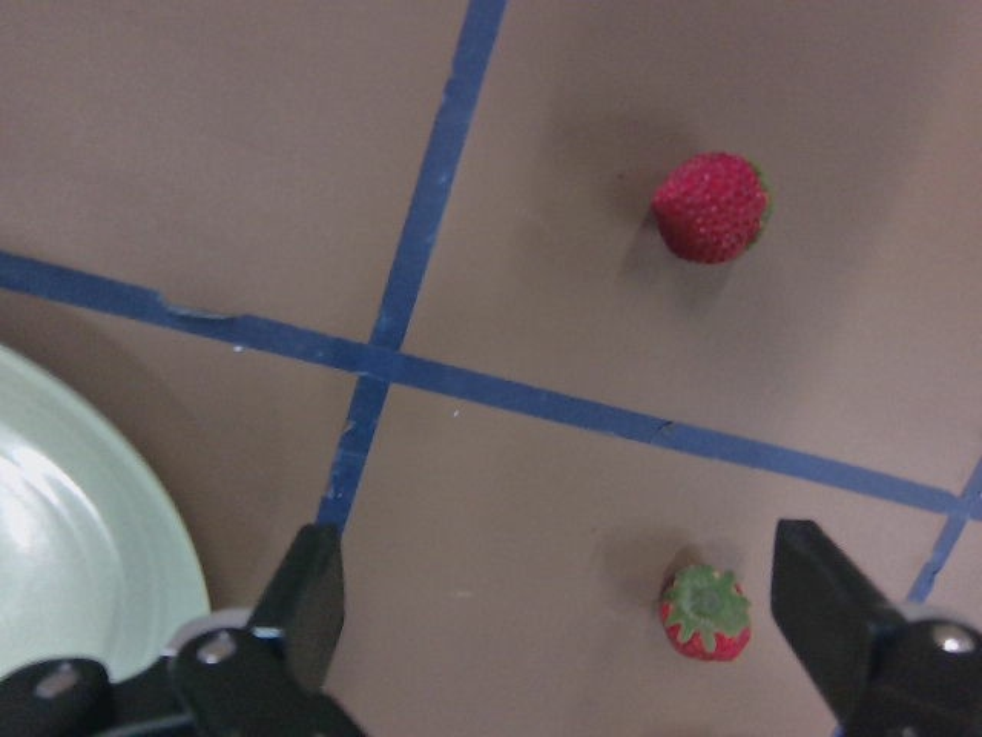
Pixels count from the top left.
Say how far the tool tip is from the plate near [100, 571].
It's 144 millimetres.
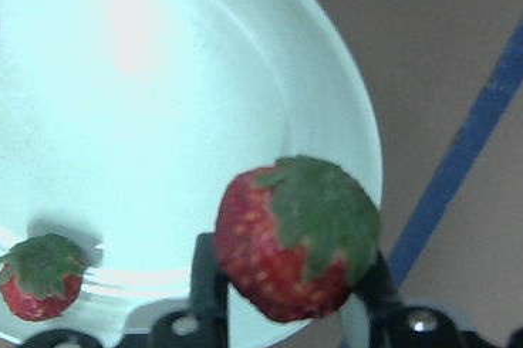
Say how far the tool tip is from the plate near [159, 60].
It's 83 millimetres.
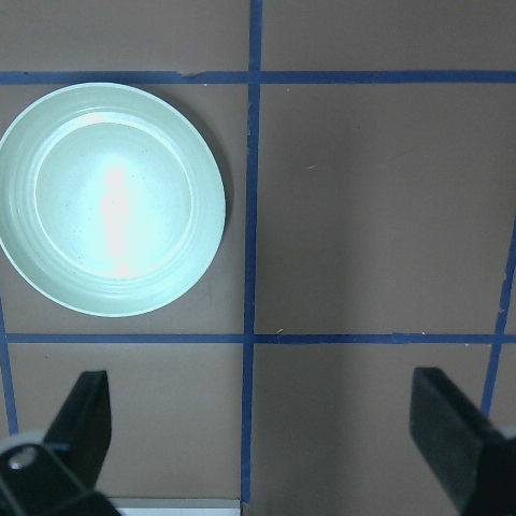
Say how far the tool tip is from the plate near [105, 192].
It's 314 millimetres.
